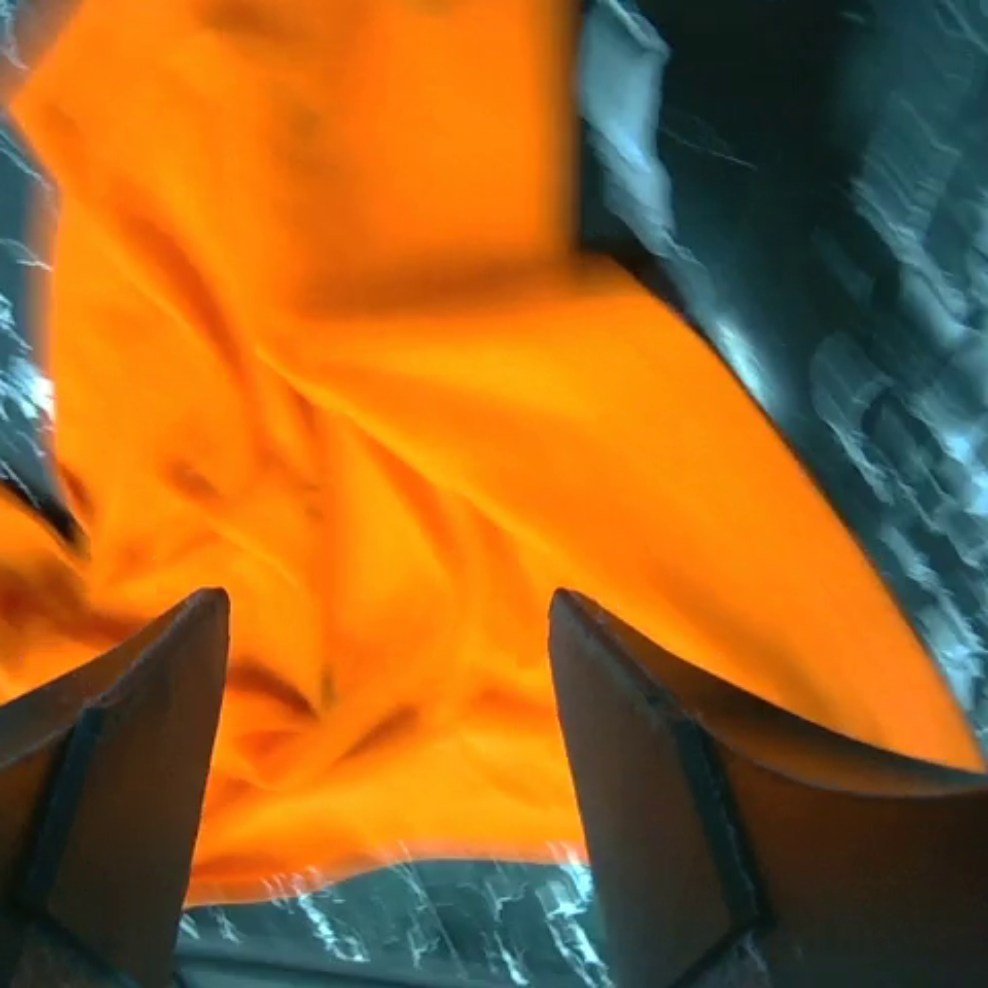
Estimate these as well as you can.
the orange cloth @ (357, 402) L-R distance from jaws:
left by 9 millimeters
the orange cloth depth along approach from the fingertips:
92 millimeters
